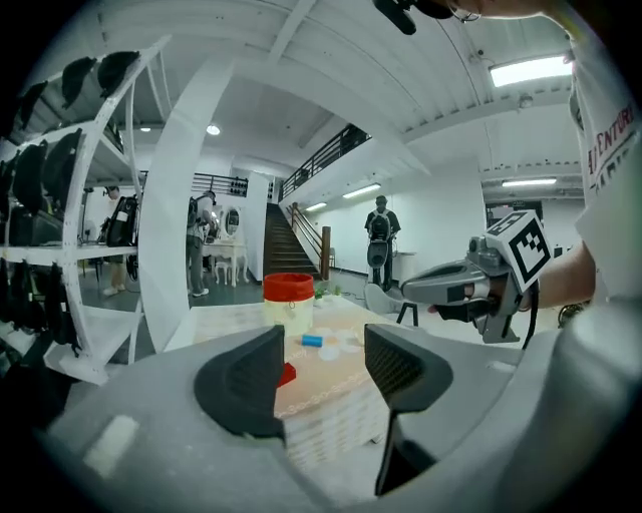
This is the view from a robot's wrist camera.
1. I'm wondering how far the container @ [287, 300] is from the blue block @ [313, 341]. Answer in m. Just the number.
0.15
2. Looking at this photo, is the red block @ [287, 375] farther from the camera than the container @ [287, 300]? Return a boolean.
false
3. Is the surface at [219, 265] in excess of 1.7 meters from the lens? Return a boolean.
true
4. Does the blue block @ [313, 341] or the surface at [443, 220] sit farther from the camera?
surface at [443, 220]
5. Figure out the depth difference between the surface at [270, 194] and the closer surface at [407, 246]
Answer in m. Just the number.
3.90
